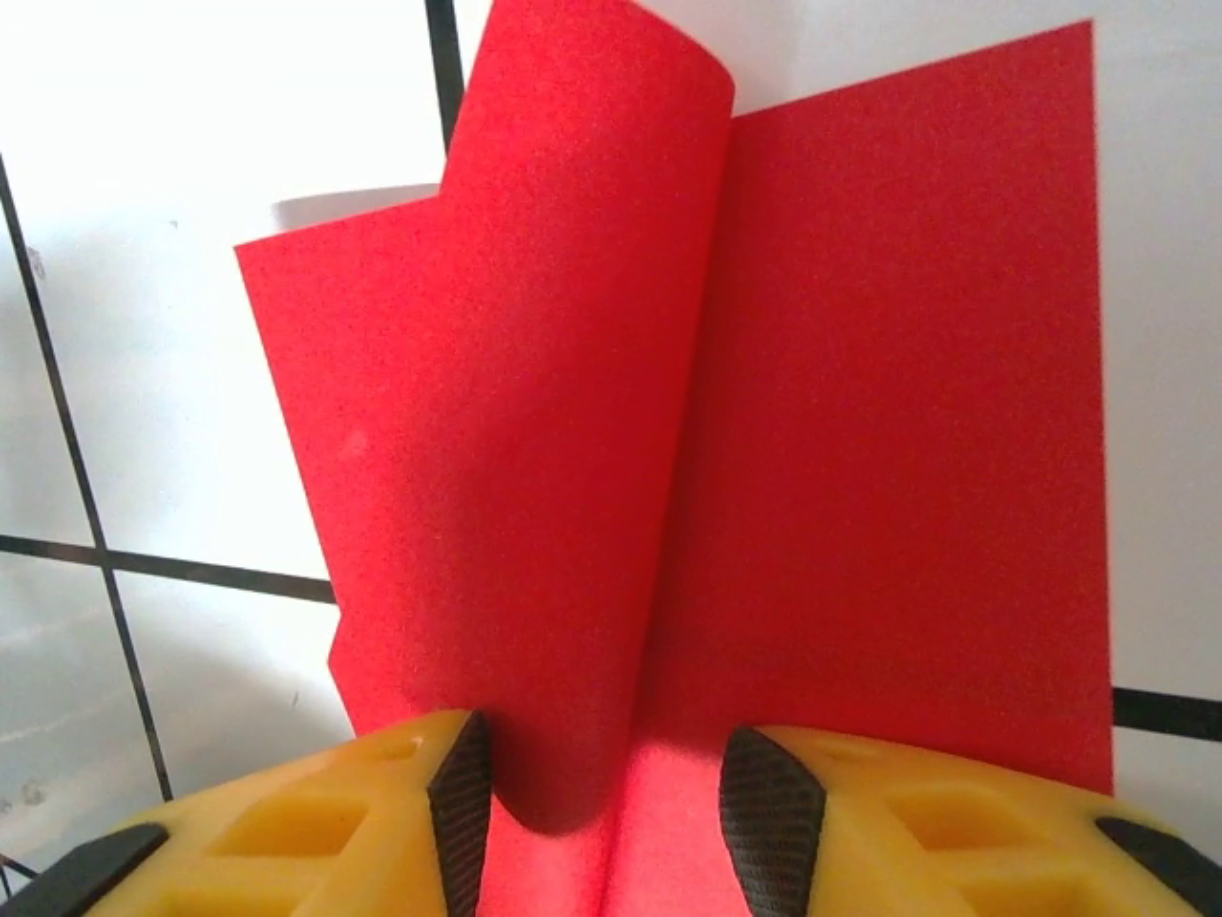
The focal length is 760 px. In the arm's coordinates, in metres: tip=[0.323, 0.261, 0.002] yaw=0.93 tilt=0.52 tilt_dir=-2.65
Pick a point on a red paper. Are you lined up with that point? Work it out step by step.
Red paper: pixel (898, 383)
Where the gripper would land: (627, 745)
Error right in the picture ≈ 0.030 m
Error up in the picture ≈ 0.047 m
Picture right, in the arm's axes = (cos(yaw), sin(yaw)) = (cos(0.93), sin(0.93)) = (0.598, 0.802)
Picture up, in the arm's axes = (-sin(yaw), cos(yaw)) = (-0.802, 0.598)
Move = error right · picture right + error up · picture up = 0.030 · (0.598, 0.802) + 0.047 · (-0.802, 0.598) = (-0.020, 0.052) m
Goal = tip + move = (0.323, 0.261) + (-0.020, 0.052) = (0.303, 0.313) m
Length of the move = √((-0.020)² + 0.052²) = 0.056 m
Lined up (within 0.02 m)? 0.056 ≥ 0.02, so no
